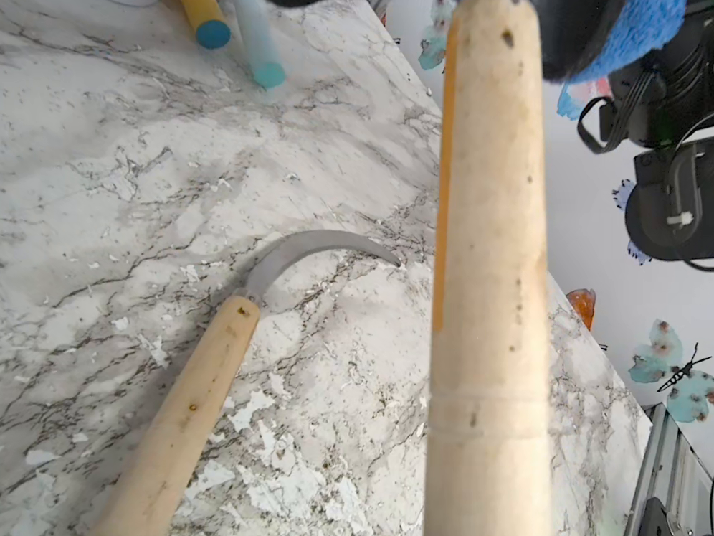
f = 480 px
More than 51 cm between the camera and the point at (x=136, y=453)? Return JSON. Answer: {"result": false}
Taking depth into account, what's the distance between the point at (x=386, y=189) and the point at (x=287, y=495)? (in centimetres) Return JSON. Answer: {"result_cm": 29.3}
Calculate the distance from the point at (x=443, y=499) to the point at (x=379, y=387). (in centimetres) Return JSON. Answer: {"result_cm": 25.8}
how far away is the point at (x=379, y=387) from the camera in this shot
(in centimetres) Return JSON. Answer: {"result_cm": 32.5}
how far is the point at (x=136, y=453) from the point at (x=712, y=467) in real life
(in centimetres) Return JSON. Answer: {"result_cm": 72.5}
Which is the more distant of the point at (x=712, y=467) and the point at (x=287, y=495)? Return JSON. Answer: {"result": "point at (x=712, y=467)"}
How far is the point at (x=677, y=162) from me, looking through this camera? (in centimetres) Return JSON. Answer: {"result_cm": 23.7}
